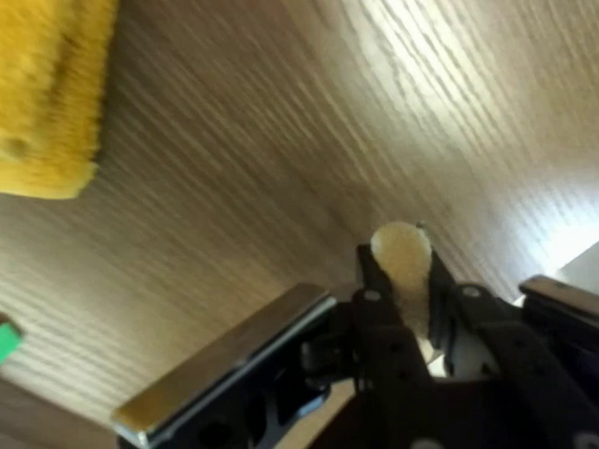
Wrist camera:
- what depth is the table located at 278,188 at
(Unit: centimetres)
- around 16.8 cm
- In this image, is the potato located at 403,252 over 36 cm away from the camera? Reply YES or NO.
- NO
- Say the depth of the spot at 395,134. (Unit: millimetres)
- around 166 mm
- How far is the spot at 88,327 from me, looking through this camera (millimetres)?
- around 182 mm
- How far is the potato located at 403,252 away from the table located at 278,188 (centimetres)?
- around 5.1 cm
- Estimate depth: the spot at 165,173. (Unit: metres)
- around 0.159 m
